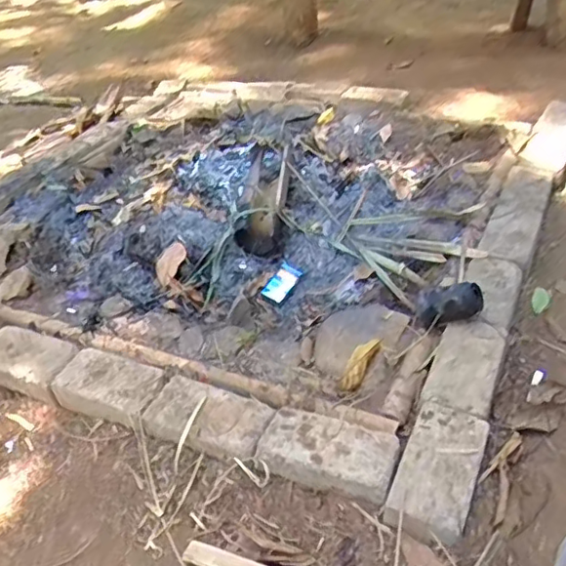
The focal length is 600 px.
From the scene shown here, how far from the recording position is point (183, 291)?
1401 mm

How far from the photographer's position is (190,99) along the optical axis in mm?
2300

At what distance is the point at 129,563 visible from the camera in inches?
35.62

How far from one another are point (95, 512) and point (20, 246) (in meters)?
0.86

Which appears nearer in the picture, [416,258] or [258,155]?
[416,258]

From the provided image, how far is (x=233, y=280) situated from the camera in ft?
4.70

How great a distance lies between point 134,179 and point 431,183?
90.5cm

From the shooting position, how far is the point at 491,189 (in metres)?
1.56

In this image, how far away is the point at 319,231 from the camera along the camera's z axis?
150.7 cm

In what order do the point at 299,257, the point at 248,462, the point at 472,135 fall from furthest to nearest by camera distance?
the point at 472,135 → the point at 299,257 → the point at 248,462

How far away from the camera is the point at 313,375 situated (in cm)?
109.7

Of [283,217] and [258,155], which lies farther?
[258,155]

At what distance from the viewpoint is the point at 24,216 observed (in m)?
1.70

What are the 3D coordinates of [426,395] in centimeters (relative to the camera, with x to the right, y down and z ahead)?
(24.0, 18.8, 100.7)

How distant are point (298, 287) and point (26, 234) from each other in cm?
76.7

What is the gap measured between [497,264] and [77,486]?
903 millimetres

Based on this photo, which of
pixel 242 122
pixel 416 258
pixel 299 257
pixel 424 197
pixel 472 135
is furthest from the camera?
pixel 242 122

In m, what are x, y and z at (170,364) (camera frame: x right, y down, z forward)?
(-0.215, 0.156, 1.154)

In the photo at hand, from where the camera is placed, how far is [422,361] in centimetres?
108.6

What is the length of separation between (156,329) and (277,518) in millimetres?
494

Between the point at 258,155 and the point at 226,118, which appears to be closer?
the point at 258,155

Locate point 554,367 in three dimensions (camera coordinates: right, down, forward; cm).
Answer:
(49.2, 15.3, 109.4)

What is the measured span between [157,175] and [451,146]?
0.91 meters
